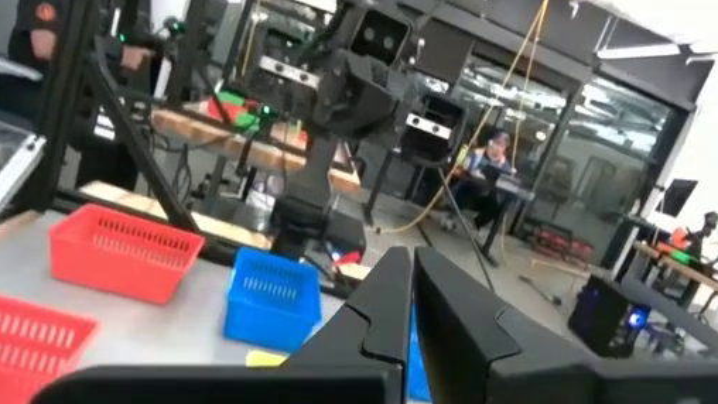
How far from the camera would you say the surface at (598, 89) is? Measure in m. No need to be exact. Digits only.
4.39
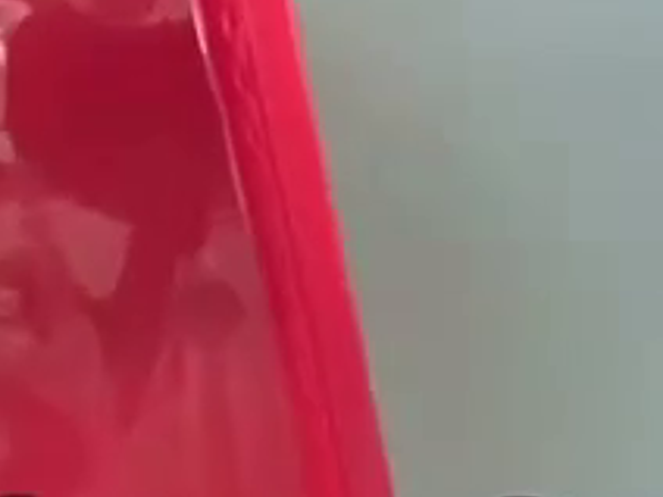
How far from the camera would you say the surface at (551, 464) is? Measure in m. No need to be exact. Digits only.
0.18
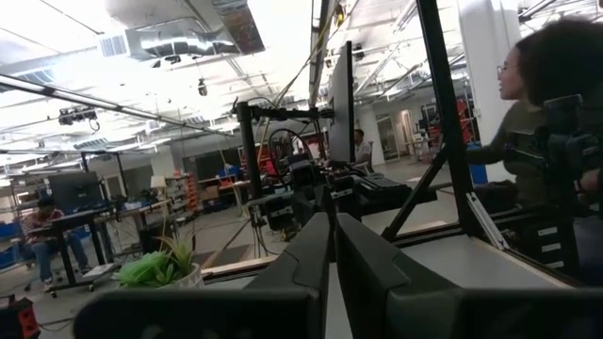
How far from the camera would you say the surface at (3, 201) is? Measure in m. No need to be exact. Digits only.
3.56
